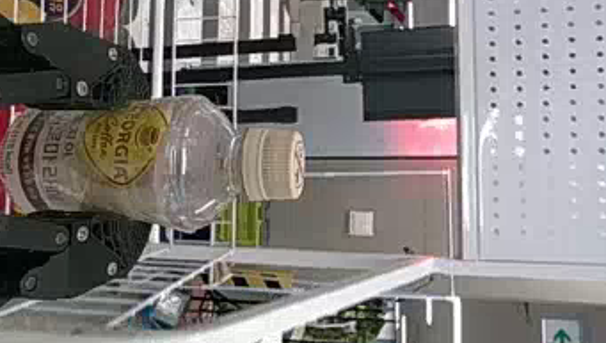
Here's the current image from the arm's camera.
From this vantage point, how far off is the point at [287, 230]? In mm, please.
2126 mm
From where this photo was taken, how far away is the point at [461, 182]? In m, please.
0.406 m
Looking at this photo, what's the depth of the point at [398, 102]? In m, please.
1.401 m
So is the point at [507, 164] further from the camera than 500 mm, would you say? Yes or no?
No
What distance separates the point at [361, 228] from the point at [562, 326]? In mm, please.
1759 mm
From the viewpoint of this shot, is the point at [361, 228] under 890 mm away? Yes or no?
No
